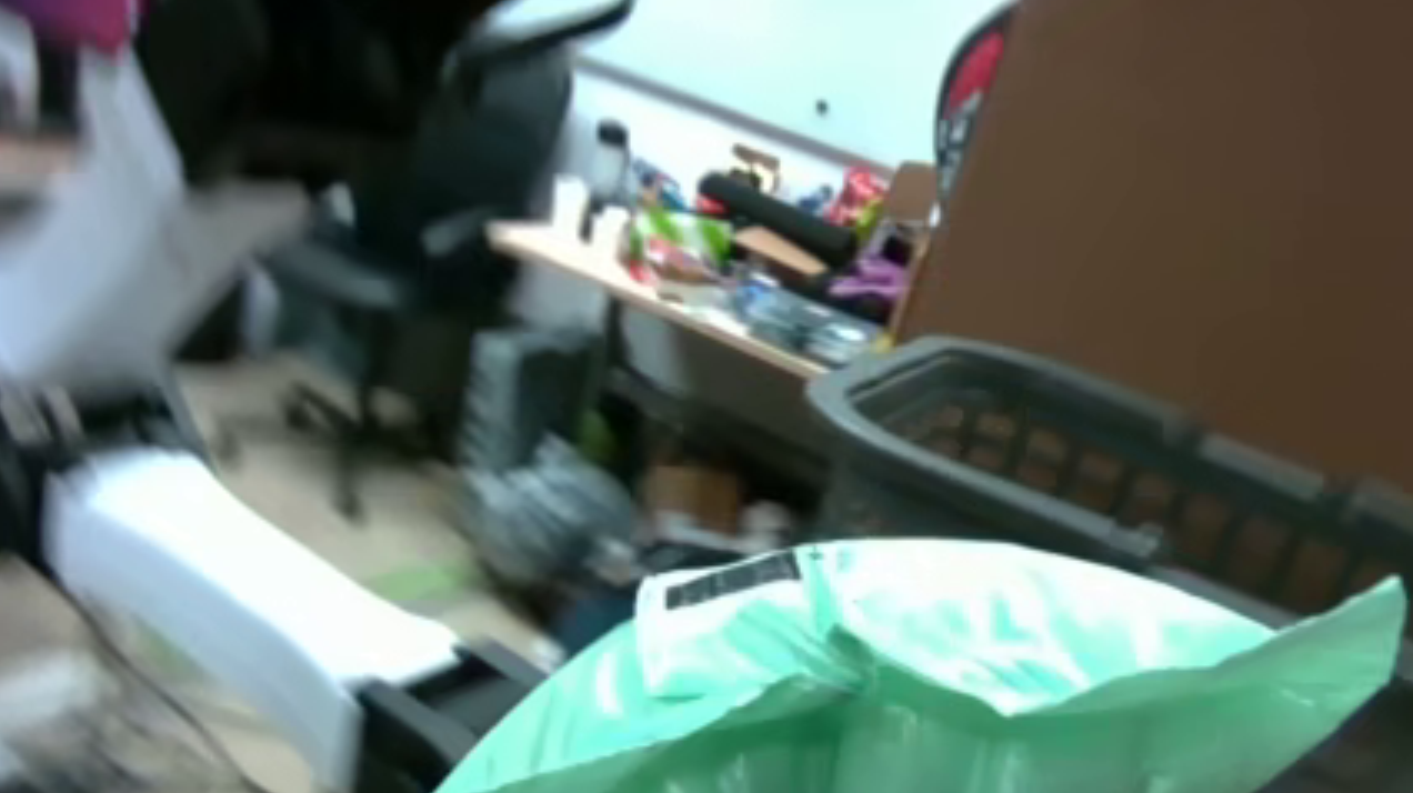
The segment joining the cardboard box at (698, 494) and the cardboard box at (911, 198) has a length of 842mm.
